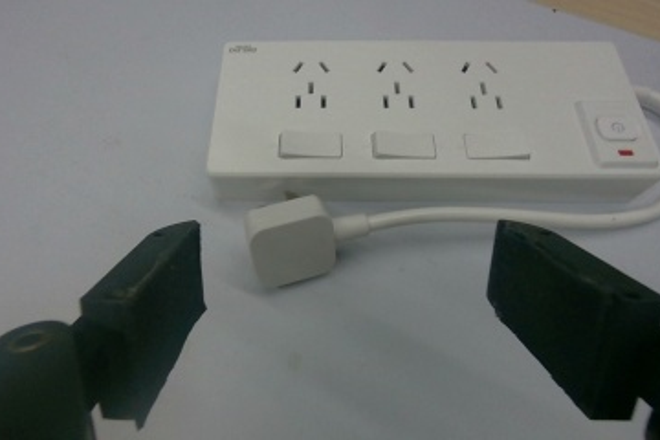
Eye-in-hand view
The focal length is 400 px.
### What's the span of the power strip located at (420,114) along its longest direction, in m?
About 0.209m, I think.

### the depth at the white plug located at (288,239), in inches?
About 6.4in from the camera.

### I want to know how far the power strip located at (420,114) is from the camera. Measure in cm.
19.6cm or so.

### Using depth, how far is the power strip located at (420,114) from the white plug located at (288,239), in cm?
That's roughly 9.3cm.

